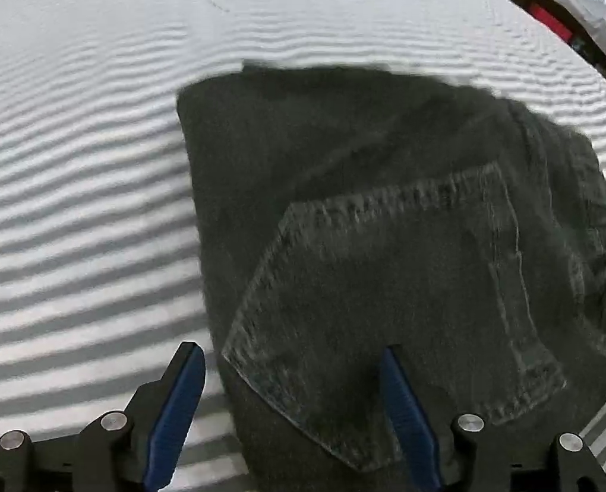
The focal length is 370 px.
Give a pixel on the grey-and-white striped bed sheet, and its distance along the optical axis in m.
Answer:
(19, 208), 0.158 m

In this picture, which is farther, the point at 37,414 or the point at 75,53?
the point at 75,53

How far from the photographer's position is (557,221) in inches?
6.74

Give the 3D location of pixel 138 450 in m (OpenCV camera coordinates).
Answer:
(-0.034, 0.043, 0.063)

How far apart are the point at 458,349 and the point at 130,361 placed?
12.9 cm

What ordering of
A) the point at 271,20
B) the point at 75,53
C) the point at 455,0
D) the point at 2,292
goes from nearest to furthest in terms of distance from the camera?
the point at 2,292 → the point at 75,53 → the point at 271,20 → the point at 455,0

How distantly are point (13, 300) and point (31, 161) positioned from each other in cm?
9.5

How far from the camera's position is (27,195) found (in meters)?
0.163

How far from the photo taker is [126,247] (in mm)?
154

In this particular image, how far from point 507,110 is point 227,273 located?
0.178m

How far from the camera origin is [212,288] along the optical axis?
0.130m

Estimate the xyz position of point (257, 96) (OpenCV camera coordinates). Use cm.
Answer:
(-2.2, -7.4, 16.9)

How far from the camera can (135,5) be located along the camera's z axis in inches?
11.80

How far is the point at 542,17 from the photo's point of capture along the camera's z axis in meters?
1.136

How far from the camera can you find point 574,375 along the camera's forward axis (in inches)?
5.06

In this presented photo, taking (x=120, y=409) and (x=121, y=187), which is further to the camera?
(x=121, y=187)

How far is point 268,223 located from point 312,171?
1.16 inches

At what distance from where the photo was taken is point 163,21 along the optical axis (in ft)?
0.913
